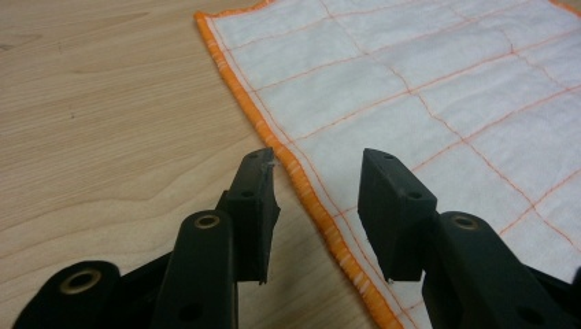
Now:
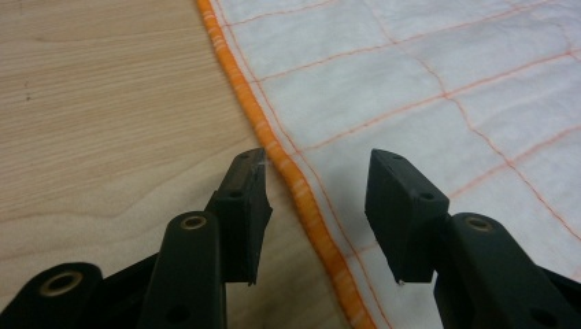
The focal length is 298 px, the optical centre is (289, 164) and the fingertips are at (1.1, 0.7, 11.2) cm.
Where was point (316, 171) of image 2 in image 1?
[305, 154]
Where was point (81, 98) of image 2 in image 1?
[114, 113]
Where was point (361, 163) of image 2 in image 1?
[342, 147]
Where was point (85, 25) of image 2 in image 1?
[112, 58]
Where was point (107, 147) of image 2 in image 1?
[138, 149]
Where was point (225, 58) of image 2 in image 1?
[227, 75]
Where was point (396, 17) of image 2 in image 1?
[366, 33]
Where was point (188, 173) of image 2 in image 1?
[204, 164]
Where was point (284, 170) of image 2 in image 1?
[280, 155]
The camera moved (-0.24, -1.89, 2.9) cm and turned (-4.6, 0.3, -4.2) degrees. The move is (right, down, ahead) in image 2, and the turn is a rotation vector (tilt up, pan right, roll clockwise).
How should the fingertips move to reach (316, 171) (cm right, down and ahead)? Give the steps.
Same point in image 1: (305, 154)
Lens distortion: small
Corrected for the turn = (305, 154) rotated by (4.6, -0.3, 4.2) degrees = (305, 131)
Parallax in y = 131 - 171 = -40 px
Pixels from centre = 131 - 164 = -33 px
Depth = (focal length × move down - pixels from centre × move ahead) / parallax = (298 × (-1.89) - (-33) × 2.9) / (-40) = (-563.22 - (-95.7)) / (-40) = -467.52 / (-40) = 11.7 cm
Right of the camera = (x - centre x) × depth / focal length = (316 - 289) × 11.7 / 298 = 1.1 cm
Down from the camera = (y - centre y) × depth / focal length = (171 - 164) × 11.7 / 298 = 0.3 cm
From the fingertips = (right, down, depth) - fingertips = (1.1, 0.3, 11.7) - (1.1, 0.7, 11.2) = (0.0, -0.4, 0.5) cm
Between the fingers? maybe
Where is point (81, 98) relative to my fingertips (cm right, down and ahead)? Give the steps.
Same point in image 1: (114, 113)
Lens distortion: small
Corrected for the turn = (114, 113) rotated by (4.6, -0.3, 4.2) degrees = (114, 75)
Parallax in x = 114 - 81 = 33 px
Pixels from centre = 114 - 289 = -175 px
Depth = (focal length × move right - pixels from centre × move ahead) / parallax = (298 × (-0.24) - (-175) × 2.9) / 33 = (-71.52 - (-507.5)) / 33 = 435.98 / 33 = 13.2 cm
Right of the camera = (x - centre x) × depth / focal length = (81 - 289) × 13.2 / 298 = -9.2 cm
Down from the camera = (y - centre y) × depth / focal length = (98 - 164) × 13.2 / 298 = -2.9 cm
From the fingertips = (right, down, depth) - fingertips = (-9.2, -2.9, 13.2) - (1.1, 0.7, 11.2) = (-10.3, -3.6, 2.0) cm
Between the fingers? no
